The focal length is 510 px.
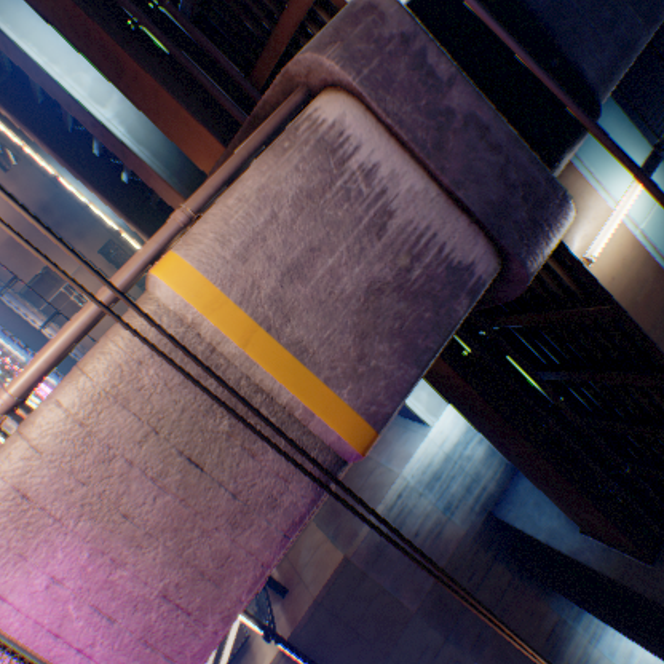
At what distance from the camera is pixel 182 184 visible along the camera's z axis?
14.4m

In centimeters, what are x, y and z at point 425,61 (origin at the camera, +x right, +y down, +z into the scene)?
(115, -339, 615)

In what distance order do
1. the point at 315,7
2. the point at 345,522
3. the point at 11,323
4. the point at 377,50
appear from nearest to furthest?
the point at 377,50 → the point at 315,7 → the point at 345,522 → the point at 11,323

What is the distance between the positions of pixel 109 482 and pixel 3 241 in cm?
4412

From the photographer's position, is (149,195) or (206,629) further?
(149,195)

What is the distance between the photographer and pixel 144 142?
45.7 ft

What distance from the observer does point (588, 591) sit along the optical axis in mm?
15919

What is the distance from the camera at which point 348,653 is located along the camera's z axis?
16.6m

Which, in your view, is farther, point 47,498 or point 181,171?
point 181,171

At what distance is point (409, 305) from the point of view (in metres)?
6.23

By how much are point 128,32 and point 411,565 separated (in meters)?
16.7

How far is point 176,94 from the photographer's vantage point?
9.10m

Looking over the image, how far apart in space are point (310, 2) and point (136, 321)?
17.4ft

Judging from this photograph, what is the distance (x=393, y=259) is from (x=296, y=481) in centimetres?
279

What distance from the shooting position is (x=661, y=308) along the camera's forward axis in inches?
348

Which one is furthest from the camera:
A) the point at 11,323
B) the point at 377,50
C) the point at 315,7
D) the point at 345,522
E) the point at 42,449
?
the point at 11,323

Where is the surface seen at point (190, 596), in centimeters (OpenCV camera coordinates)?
(-147, 268, 543)

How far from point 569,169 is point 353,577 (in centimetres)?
1356

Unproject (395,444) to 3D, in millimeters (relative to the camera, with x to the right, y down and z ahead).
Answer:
(2152, 3837, 18538)

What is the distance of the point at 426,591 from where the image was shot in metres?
17.6

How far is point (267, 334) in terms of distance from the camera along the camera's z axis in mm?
5588

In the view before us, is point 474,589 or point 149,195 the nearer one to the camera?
point 474,589

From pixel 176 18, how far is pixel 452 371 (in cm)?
901
